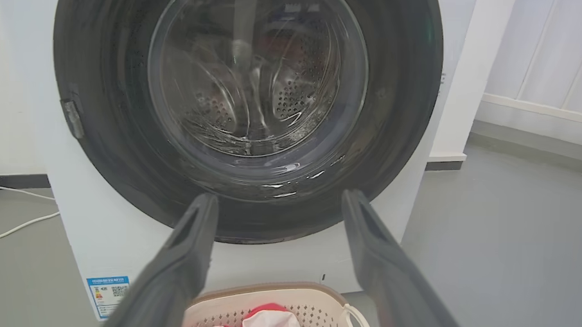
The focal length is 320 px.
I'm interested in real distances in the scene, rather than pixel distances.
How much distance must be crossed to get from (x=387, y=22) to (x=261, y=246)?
0.413m

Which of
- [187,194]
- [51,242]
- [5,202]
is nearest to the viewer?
[187,194]

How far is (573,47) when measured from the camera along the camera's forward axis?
148.8cm

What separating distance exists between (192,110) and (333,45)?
226mm

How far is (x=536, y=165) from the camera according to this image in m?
1.460

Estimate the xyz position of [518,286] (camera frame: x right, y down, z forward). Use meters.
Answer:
(0.591, 0.321, 0.782)

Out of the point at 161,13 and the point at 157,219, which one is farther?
the point at 157,219

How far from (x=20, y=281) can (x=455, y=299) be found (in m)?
1.026

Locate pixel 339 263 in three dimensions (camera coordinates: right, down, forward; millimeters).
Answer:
(100, 206, 644)

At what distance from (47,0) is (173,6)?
0.442 ft

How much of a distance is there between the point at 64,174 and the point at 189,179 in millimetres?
172

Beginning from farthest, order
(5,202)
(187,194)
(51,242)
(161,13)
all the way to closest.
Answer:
(5,202), (51,242), (187,194), (161,13)

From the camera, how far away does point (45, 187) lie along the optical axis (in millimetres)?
1046

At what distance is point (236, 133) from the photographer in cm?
51.4

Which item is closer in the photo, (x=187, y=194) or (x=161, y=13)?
(x=161, y=13)

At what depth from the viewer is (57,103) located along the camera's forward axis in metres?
0.396

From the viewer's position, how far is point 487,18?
1.127 meters

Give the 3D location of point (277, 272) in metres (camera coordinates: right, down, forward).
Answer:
(-0.028, 0.217, 0.617)

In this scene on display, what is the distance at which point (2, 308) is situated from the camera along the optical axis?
635 mm

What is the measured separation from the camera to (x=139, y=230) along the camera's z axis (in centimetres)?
51.1

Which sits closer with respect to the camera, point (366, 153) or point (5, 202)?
point (366, 153)

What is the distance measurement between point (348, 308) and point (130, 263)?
37.9 centimetres

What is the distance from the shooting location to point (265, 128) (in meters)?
0.518
